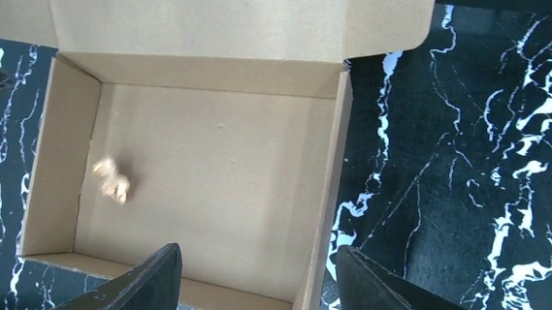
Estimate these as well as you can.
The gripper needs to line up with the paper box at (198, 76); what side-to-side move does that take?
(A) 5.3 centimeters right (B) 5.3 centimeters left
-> B
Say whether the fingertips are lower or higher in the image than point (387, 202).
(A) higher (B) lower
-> B
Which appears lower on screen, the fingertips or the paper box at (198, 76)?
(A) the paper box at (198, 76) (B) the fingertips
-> B
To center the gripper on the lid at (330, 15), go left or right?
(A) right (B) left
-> A
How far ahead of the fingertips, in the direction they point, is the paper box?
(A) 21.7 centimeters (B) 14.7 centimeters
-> A
